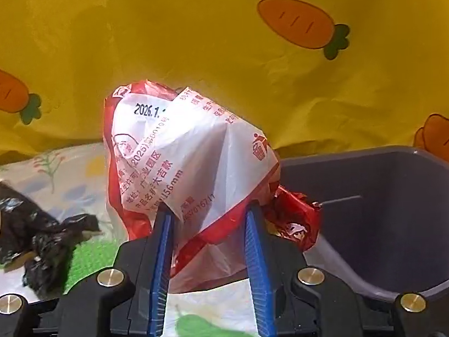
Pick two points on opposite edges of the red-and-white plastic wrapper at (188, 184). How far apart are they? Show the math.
Physical span ≈ 6.3 cm
Endpoints: (108, 190), (278, 178)
Span in the image = √((278 − 108)² + (190 − 178)²) = 170 px
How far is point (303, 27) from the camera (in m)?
0.543
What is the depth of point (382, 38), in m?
0.522
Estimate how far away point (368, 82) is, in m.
0.562
